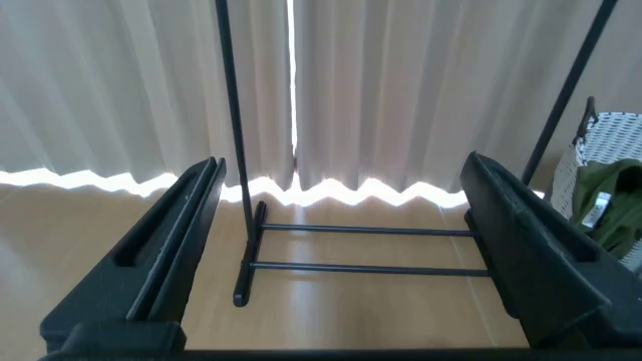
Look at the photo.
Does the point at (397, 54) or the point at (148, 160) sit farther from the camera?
point at (148, 160)
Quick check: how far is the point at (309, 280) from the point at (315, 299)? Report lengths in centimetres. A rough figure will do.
6
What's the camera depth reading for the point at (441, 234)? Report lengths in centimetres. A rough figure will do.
105
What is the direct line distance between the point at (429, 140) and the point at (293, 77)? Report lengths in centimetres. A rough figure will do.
50
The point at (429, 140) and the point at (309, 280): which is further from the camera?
point at (429, 140)
